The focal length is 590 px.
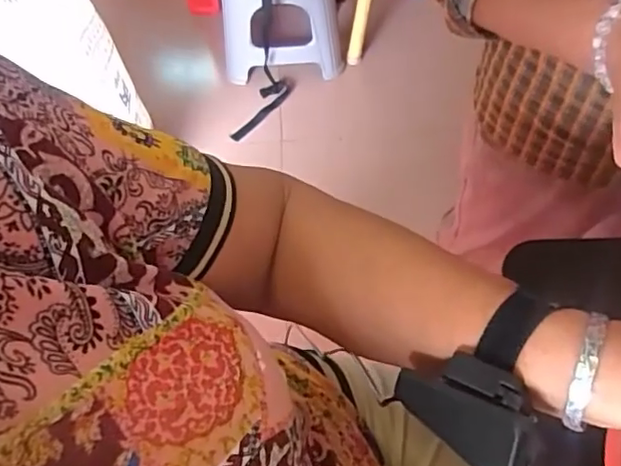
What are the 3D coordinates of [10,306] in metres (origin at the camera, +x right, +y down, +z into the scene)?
(-0.096, 0.023, 0.195)

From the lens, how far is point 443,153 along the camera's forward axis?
179.2 centimetres

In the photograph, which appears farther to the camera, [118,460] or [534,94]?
[534,94]

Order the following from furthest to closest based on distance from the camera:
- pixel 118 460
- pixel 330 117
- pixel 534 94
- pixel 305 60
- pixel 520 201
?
pixel 330 117 > pixel 305 60 > pixel 520 201 > pixel 534 94 > pixel 118 460

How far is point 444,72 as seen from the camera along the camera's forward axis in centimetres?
170.4

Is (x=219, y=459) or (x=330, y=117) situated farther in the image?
(x=330, y=117)

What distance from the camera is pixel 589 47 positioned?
0.317 m

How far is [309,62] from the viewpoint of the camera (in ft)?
4.964

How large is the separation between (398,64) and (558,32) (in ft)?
4.884

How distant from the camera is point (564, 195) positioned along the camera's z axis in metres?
0.595

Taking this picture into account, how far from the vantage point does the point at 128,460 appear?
0.212 metres

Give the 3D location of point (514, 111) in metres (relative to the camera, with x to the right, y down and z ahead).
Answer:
(0.199, -0.119, 0.557)

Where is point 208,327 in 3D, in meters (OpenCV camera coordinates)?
(-0.044, 0.040, 0.259)

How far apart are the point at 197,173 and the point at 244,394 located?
0.110 metres

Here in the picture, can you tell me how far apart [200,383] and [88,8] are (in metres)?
0.883

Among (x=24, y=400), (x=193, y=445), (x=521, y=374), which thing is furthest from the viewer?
(x=521, y=374)

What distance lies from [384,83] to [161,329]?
1.679 metres

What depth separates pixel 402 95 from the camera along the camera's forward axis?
5.894 feet

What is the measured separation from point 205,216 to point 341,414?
9.34 inches

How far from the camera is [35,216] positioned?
8.09 inches

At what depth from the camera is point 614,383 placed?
0.249 m

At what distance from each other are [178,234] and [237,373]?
0.072 meters

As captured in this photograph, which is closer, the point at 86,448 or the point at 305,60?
the point at 86,448
